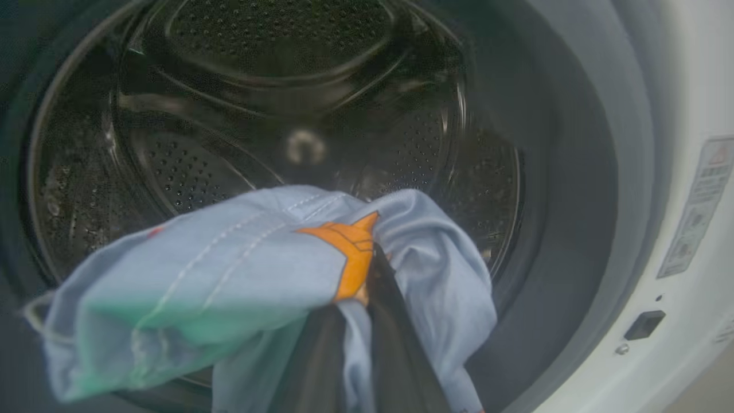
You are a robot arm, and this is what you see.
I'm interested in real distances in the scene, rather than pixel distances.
measured distance the spot at (574,380) to the spot at (671,338) ... 63mm
depth reading for the spot at (671,338) ... 151mm
the spot at (672,305) z-depth ... 134mm
the spot at (672,305) / the spot at (634,390) distance ... 84mm
sensor-to-spot at (634,390) distance ... 173mm
